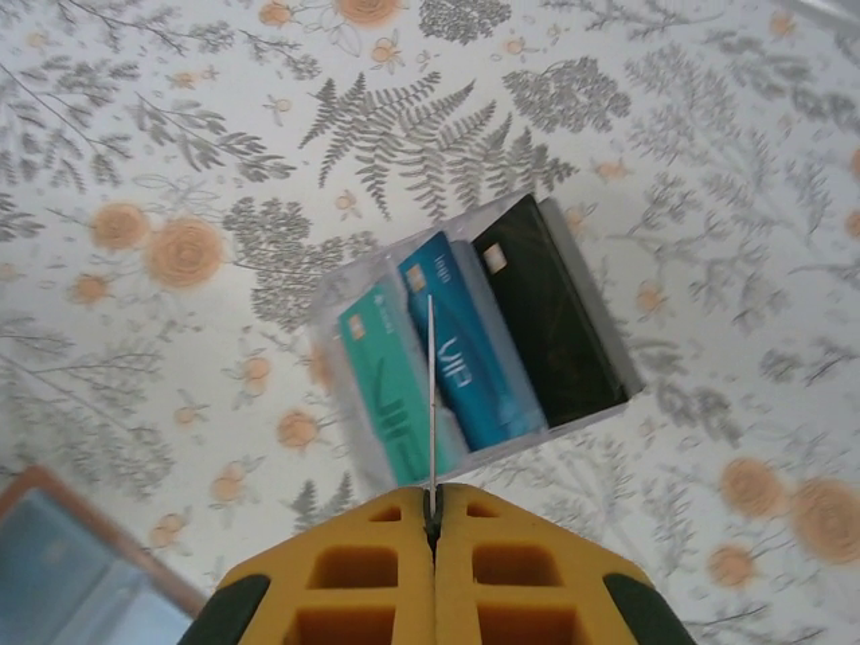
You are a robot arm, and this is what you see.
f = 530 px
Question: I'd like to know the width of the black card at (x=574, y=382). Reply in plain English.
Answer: About 3.2 cm across.

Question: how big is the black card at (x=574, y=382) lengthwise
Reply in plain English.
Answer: It's 8.8 cm long.

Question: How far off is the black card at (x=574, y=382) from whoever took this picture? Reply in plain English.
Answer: That's 21.1 cm.

